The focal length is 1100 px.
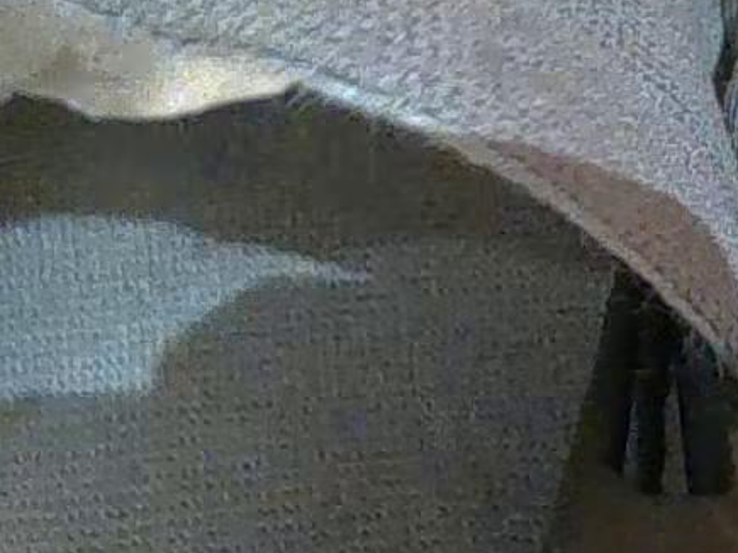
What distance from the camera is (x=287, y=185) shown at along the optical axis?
170 millimetres

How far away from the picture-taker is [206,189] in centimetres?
16.8

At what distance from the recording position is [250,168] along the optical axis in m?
0.169

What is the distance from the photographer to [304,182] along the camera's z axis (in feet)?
0.557
